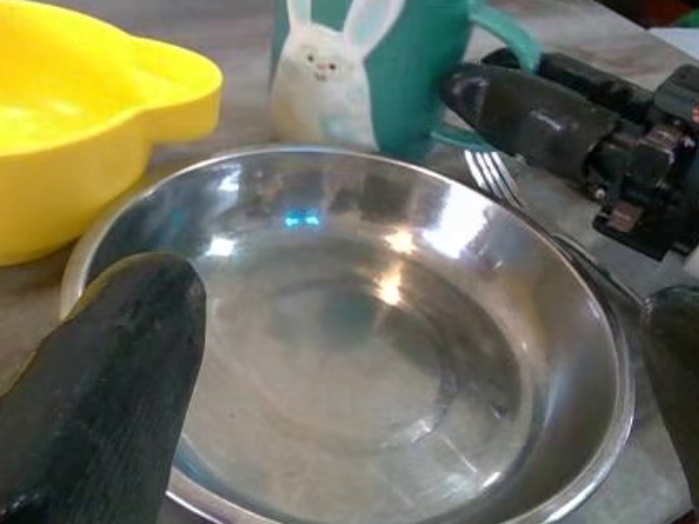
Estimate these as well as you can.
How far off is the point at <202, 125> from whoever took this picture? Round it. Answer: 9 inches
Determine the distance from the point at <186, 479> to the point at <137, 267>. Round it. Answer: 3 inches
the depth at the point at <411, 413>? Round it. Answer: 8 inches
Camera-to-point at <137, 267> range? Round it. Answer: 3 inches
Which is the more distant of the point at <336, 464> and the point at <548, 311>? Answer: The point at <548, 311>
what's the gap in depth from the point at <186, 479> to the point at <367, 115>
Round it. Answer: 4 inches
